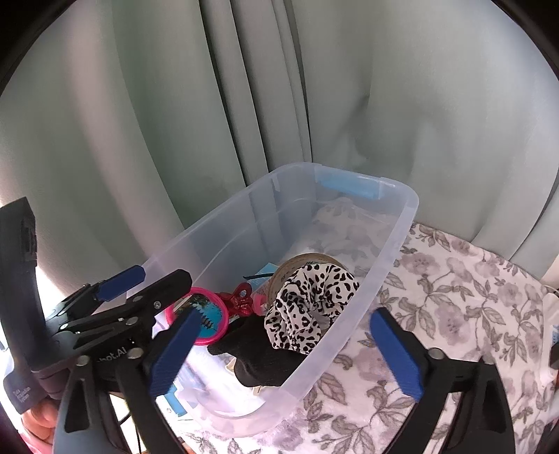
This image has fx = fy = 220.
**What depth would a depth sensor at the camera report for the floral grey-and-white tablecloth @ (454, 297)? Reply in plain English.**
25.8 cm.

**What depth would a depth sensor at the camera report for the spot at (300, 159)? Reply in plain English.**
37.0 cm.

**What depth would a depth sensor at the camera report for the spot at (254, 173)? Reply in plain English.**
34.4 cm.

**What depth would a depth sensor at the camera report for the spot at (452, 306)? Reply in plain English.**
24.8 cm.

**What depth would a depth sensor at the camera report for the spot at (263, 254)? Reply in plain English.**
33.5 cm.

